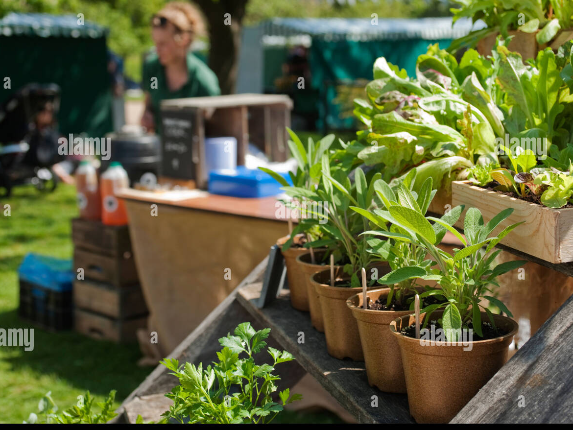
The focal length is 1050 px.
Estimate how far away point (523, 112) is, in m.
2.243
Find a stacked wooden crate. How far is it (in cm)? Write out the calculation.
Location: (106, 283)
Opposite edges: (95, 221), (117, 342)
Span in the image = sqrt((117 - 95)^2 + (342 - 221)^2) = 123 px
Actual span ≈ 50.5 cm
Distance from the camera = focal length * actual span / span in the image = 1050 * 50.5 / 123 = 431.1 cm
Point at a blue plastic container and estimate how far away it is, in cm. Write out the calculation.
Location: (244, 182)
Opposite edges: (208, 181), (291, 182)
Span in the image = sqrt((291 - 208)^2 + (182 - 181)^2) = 83 px
Actual span ≈ 29.8 cm
Distance from the camera = focal length * actual span / span in the image = 1050 * 29.8 / 83 = 377.0 cm
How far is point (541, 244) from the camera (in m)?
2.058
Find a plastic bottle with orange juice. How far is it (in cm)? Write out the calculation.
Location: (110, 197)
Opposite edges: (113, 225), (114, 161)
Span in the image = sqrt((114 - 113)^2 + (225 - 161)^2) = 64 px
Actual span ≈ 25.8 cm
Distance from the camera = focal length * actual span / span in the image = 1050 * 25.8 / 64 = 423.3 cm
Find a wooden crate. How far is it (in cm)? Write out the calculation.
Location: (221, 123)
Opposite edges: (163, 142), (289, 114)
Span in the image = sqrt((289 - 163)^2 + (142 - 114)^2) = 129 px
Actual span ≈ 49.6 cm
Distance from the camera = focal length * actual span / span in the image = 1050 * 49.6 / 129 = 403.7 cm
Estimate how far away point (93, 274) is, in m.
4.338
